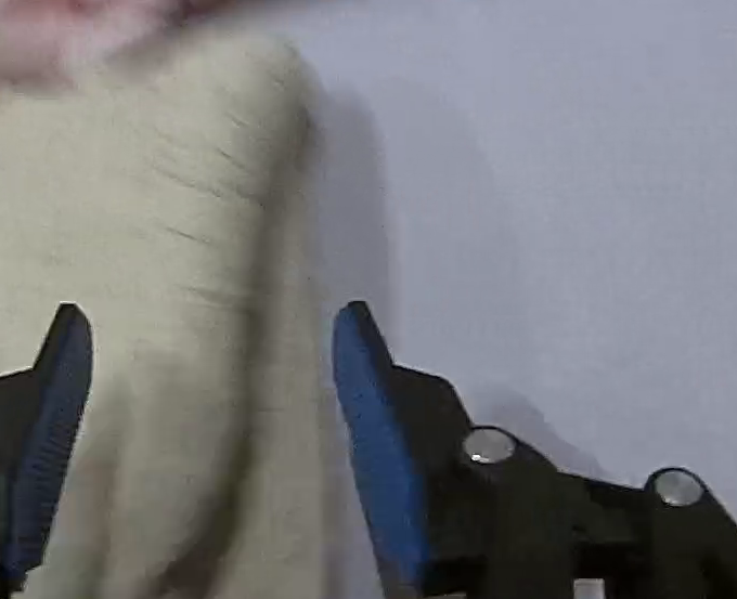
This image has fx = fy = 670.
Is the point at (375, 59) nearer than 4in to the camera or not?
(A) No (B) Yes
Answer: A
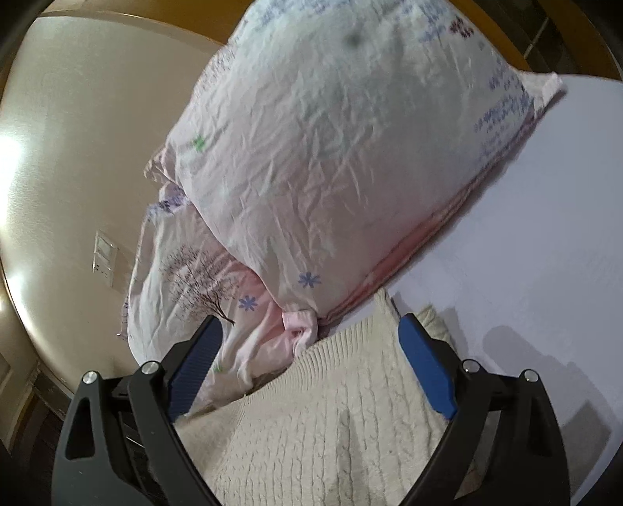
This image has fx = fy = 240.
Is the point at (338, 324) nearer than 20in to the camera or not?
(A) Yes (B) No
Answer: A
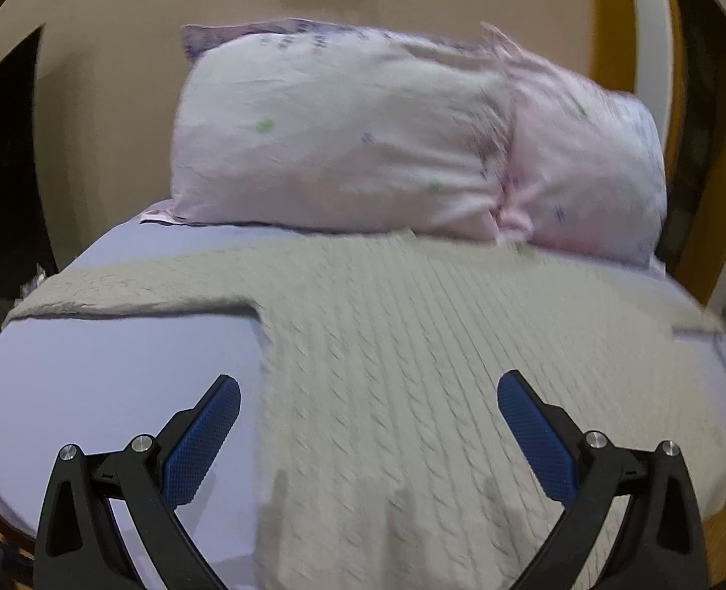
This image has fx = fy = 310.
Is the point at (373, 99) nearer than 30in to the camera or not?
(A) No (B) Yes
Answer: B
